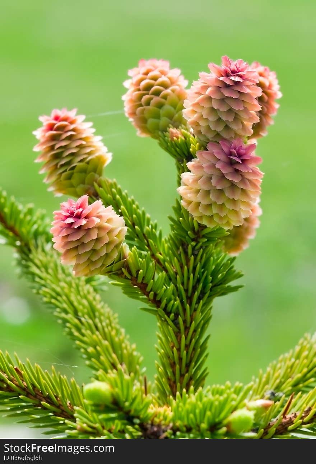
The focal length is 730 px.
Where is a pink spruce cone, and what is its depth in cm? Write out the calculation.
Pixel: (222, 184)
Edge pixels: (201, 223), (241, 141)
Apparent size = sqrt((241 - 201)**2 + (223 - 141)**2) = 91 px
Physical size ~ 3.1 cm
Depth = focal length * physical size / apparent size = 730 * 3.1 / 91 = 24.9 cm
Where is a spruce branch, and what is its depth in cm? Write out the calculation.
Pixel: (192, 302)
Edge pixels: (174, 395), (202, 227)
Apparent size = sqrt((202 - 174)**2 + (395 - 227)**2) = 170 px
Physical size ~ 6.6 cm
Depth = focal length * physical size / apparent size = 730 * 6.6 / 170 = 28.3 cm
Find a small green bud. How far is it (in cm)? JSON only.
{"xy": [98, 392], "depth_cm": 21.5}
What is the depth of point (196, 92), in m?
0.250
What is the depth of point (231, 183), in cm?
24.3
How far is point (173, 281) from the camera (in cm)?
28.3
